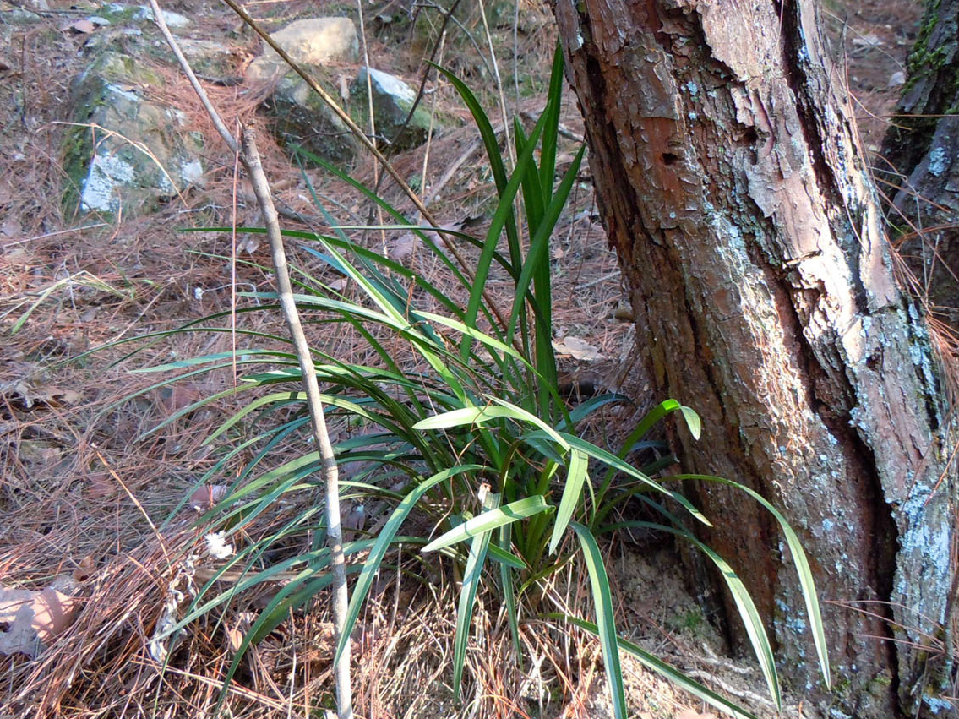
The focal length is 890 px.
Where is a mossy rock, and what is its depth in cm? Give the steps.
Location: (124, 143)
Opposite edges: (118, 51), (128, 214)
Size in pixels = √((128 - 118)² + (214 - 51)²) = 163 px
Real size ≈ 34.1 cm
Depth = focal length · real size / size in pixels = 890 · 34.1 / 163 = 186.2 cm
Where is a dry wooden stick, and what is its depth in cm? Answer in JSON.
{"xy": [319, 418], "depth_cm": 71.3}
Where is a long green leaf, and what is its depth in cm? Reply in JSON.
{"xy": [606, 632], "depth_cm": 74.8}
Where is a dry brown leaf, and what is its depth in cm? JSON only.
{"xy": [28, 618], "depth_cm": 93.3}
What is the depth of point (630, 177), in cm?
76.2
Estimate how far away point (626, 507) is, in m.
0.987
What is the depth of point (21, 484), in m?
1.158
